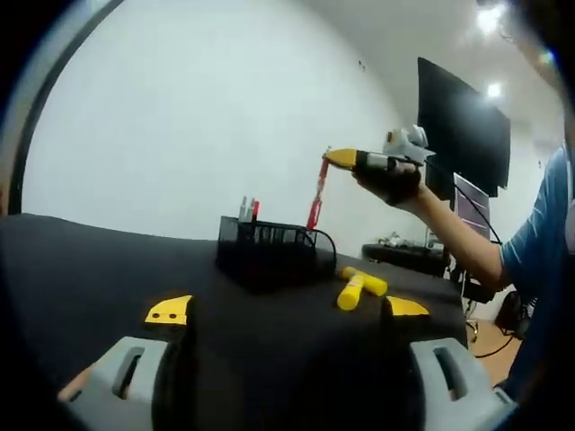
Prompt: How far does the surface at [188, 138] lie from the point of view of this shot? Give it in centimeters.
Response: around 49.9 centimeters

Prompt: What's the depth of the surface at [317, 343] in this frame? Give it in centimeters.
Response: around 15.3 centimeters

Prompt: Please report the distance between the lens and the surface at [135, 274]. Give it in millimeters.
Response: around 196 millimeters

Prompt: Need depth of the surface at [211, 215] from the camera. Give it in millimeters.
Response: around 594 millimeters

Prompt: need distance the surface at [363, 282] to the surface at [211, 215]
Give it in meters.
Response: around 0.499 meters

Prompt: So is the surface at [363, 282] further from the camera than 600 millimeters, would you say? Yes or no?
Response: no

